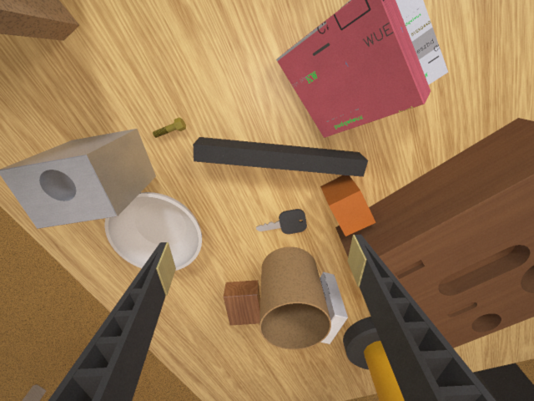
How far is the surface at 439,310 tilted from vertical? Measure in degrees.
90
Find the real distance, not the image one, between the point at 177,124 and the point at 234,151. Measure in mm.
54
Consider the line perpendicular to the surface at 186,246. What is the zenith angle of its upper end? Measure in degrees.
39
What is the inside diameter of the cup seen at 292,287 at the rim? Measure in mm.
62
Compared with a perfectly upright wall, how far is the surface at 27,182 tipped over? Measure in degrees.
90
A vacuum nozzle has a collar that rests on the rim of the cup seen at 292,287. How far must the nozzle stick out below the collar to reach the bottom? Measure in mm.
74
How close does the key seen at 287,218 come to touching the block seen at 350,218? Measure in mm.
26
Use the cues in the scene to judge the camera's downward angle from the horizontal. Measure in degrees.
62
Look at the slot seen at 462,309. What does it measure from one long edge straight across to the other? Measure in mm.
9
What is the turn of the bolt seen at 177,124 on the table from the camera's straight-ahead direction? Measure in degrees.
70
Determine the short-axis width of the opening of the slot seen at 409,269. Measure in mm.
9
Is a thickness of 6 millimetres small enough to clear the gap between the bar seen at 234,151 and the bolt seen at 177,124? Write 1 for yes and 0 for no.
1
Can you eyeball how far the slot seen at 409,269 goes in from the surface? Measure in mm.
4
